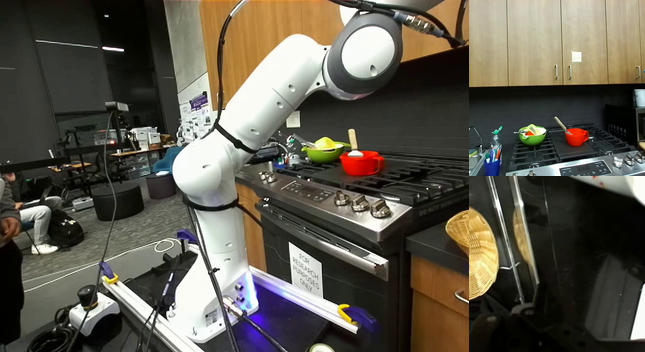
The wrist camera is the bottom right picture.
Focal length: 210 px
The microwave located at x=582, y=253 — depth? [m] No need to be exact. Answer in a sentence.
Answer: The microwave located at x=582, y=253 lies at roughly 0.28 meters from the camera.
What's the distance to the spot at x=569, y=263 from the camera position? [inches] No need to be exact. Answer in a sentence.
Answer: The camera sees the spot at x=569, y=263 at a depth of 11 inches.
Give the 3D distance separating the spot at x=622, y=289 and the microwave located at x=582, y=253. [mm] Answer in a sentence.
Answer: In the real scene, the spot at x=622, y=289 and the microwave located at x=582, y=253 are separated by 110 millimeters, point to point.
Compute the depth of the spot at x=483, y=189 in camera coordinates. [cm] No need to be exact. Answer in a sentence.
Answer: The spot at x=483, y=189 is at a depth of 48 centimeters.
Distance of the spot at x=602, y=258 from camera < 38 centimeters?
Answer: yes
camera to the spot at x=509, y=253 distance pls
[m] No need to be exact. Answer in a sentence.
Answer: In camera coordinates, the spot at x=509, y=253 has a depth of 0.54 meters.
